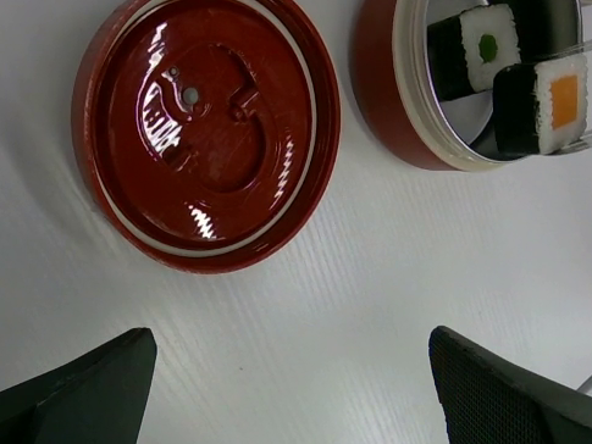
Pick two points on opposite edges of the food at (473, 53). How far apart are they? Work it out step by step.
True size ~ 4.0 cm
Endpoints: (462, 12), (484, 89)
Apparent size = sqrt((484 - 462)**2 + (89 - 12)**2) = 80 px
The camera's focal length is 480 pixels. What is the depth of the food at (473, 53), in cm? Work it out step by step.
Depth = focal length * true size / apparent size = 480 * 4.0 / 80 = 24.0 cm
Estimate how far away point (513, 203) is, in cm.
32.1
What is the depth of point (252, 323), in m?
0.244
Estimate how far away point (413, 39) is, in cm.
20.2
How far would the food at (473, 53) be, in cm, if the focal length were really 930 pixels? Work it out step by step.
Depth = focal length * true size / apparent size = 930 * 4.0 / 80 = 46.5 cm
